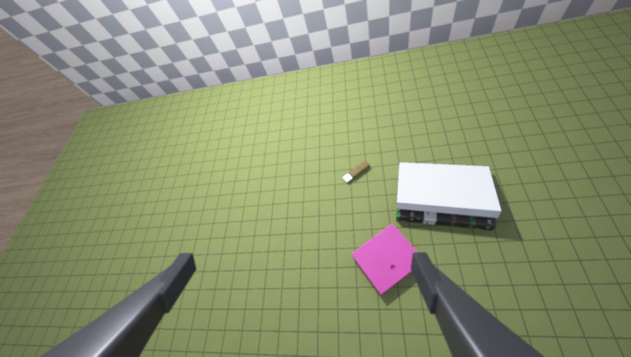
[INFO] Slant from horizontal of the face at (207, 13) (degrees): 90
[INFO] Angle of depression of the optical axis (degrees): 58
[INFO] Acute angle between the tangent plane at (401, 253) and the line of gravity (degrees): 90
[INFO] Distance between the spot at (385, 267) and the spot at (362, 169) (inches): 7
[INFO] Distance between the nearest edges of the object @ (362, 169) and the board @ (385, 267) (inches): 4
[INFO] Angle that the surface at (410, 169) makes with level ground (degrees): 18
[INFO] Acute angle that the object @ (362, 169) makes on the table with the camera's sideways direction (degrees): 34
